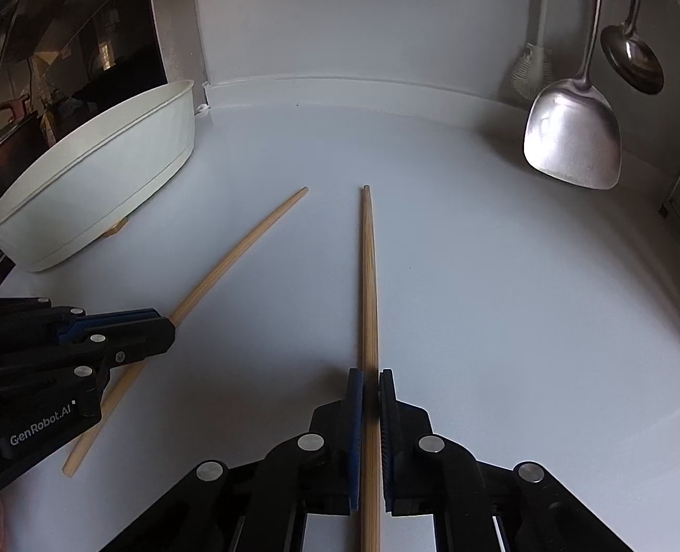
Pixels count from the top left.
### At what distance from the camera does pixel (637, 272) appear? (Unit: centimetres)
15.6

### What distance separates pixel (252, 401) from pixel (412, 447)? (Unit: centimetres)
7.7

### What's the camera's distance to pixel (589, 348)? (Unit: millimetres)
125

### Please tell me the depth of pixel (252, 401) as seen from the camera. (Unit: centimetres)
12.5

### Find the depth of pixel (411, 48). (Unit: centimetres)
28.9

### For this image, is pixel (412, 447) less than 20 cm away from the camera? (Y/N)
Y.

